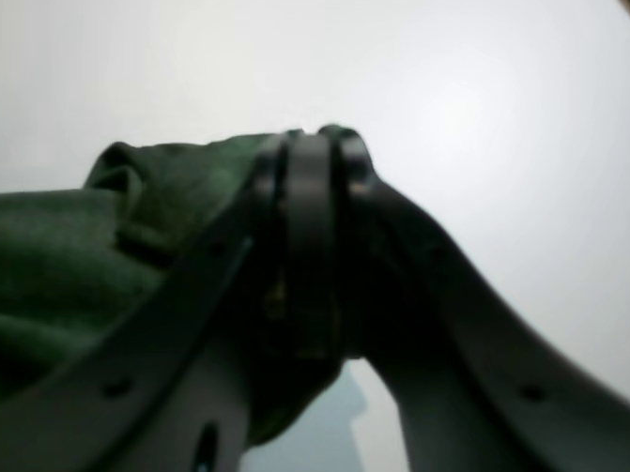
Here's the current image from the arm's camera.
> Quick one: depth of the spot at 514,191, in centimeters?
21.1 centimeters
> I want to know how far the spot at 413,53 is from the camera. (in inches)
9.1 inches
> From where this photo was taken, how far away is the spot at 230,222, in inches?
3.6 inches
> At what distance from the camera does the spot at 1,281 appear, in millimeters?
164 millimeters
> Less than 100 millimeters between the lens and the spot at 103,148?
no
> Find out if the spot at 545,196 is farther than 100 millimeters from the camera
yes
